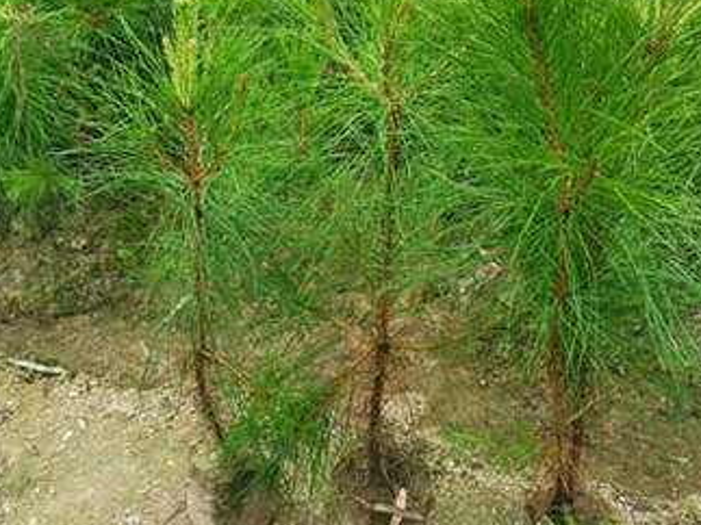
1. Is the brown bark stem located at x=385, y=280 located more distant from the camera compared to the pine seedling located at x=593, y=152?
yes
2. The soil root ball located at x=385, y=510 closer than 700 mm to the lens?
no
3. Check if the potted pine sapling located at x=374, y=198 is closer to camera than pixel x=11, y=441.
yes
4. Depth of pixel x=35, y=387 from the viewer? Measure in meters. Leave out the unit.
1.530
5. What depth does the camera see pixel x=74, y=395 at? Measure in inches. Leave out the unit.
59.4
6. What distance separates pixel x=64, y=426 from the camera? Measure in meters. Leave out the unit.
1.475
